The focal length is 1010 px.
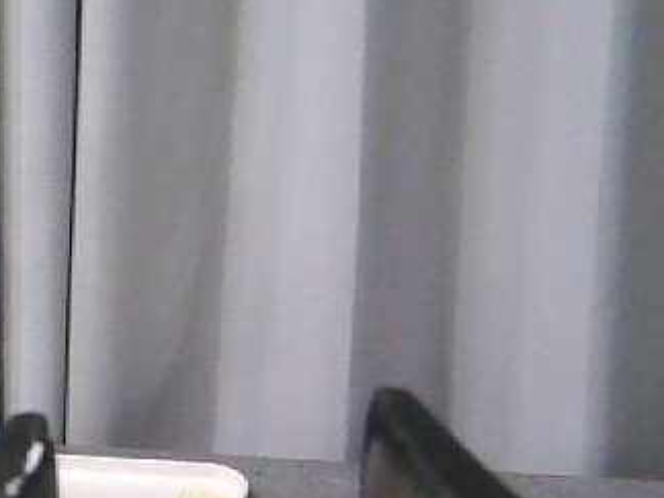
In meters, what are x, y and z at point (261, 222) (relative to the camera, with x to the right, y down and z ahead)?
(-0.055, -0.021, 0.783)

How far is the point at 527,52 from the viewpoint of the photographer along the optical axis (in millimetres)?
734

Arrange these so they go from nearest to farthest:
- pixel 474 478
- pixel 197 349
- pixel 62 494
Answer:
pixel 474 478, pixel 62 494, pixel 197 349

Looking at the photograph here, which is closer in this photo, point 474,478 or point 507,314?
point 474,478

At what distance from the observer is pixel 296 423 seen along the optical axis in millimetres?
793

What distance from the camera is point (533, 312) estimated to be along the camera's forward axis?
30.22 inches

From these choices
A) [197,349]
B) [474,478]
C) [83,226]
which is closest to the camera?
[474,478]

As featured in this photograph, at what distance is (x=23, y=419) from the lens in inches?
4.23

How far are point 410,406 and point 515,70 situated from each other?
0.656 m

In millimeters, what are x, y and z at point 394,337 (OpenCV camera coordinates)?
(46, 66, 783)

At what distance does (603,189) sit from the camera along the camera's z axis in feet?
2.365

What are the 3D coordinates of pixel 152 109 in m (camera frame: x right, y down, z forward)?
(-0.133, -0.104, 0.740)

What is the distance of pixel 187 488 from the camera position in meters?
0.693

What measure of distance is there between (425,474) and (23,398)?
729mm

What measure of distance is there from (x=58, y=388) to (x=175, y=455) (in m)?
0.105

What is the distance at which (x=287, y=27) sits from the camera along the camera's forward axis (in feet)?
2.409

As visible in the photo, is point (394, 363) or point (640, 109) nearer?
point (640, 109)

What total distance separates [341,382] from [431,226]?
0.136 metres

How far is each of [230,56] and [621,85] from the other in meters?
0.278

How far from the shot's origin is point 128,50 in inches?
28.10

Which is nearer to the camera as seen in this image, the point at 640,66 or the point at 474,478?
the point at 474,478

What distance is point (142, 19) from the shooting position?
0.718 meters

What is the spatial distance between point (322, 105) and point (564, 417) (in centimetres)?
28.5
